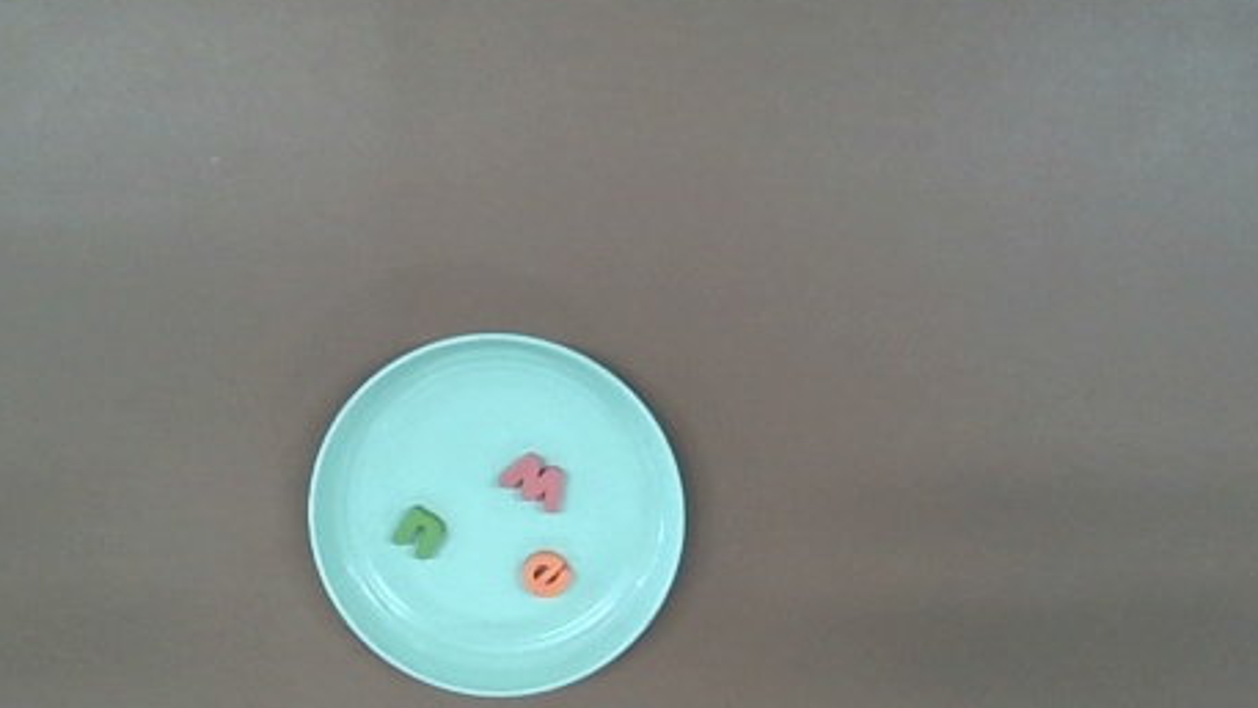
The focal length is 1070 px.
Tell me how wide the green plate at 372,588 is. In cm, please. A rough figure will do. Around 20 cm across.
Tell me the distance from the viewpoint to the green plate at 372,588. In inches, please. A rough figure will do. Roughly 23 in.
